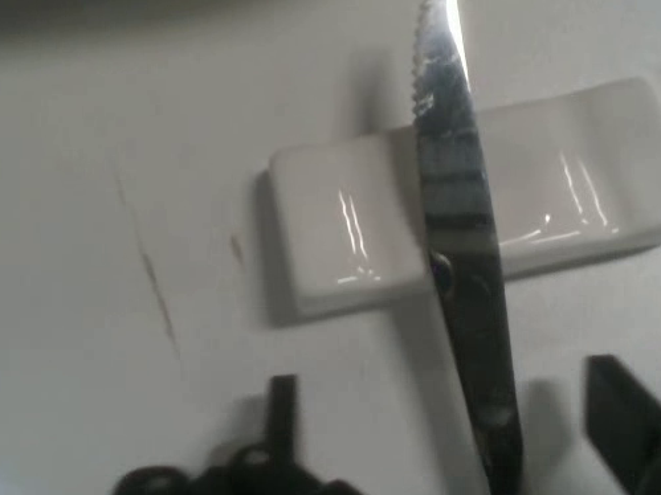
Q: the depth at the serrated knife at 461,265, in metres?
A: 0.197
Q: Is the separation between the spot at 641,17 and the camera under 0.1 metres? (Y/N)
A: N
